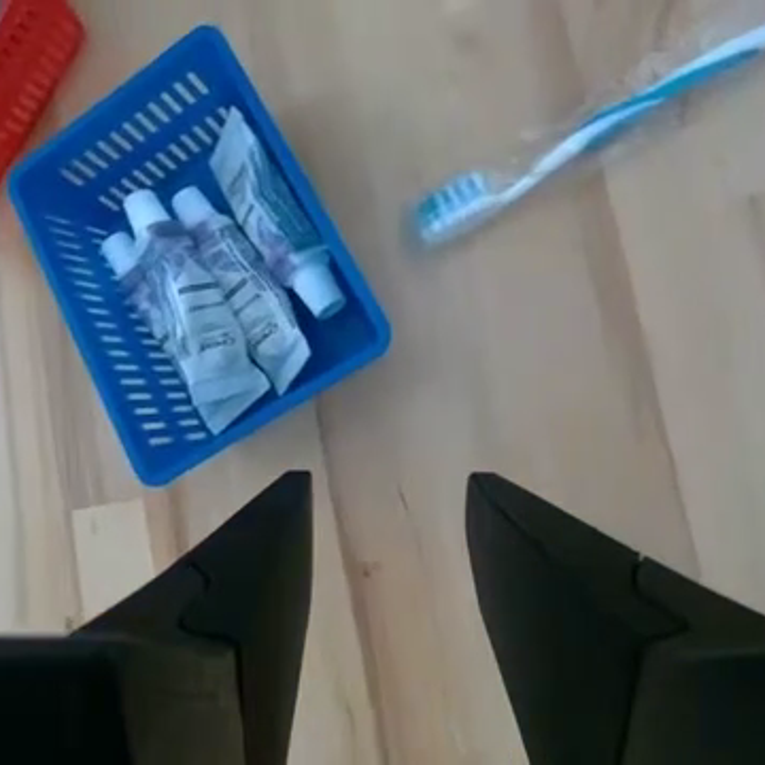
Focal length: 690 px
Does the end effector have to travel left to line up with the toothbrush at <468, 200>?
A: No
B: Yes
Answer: A
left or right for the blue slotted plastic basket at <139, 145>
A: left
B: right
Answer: A
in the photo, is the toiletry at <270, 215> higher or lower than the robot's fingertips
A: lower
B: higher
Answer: B
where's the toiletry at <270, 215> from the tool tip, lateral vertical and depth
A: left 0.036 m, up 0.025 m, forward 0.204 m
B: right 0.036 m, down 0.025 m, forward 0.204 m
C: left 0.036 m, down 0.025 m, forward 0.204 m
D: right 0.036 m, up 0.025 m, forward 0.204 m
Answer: A
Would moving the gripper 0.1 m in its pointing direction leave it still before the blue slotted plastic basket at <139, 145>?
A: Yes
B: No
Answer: A
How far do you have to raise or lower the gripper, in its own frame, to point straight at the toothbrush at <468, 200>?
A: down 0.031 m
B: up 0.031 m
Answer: B
